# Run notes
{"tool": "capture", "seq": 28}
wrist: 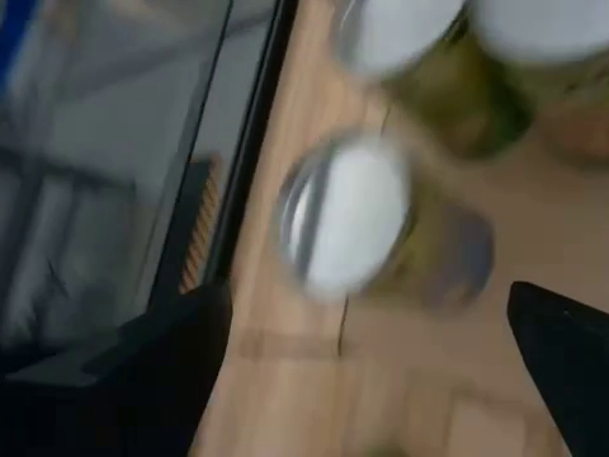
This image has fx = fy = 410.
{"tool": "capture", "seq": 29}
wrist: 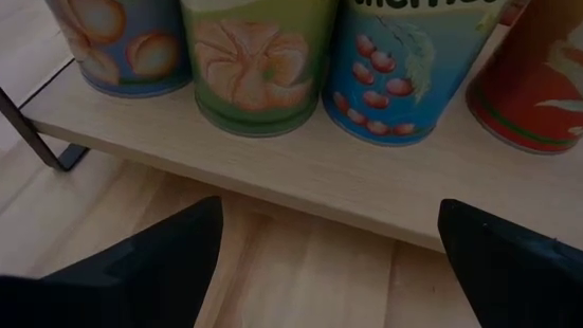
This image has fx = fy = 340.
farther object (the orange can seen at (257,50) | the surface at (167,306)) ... The orange can seen at (257,50).
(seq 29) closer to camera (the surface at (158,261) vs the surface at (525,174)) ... The surface at (158,261).
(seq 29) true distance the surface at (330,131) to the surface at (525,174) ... 4in.
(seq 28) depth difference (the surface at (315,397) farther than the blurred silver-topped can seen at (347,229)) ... 6in.
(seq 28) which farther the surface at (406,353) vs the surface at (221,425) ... The surface at (221,425).
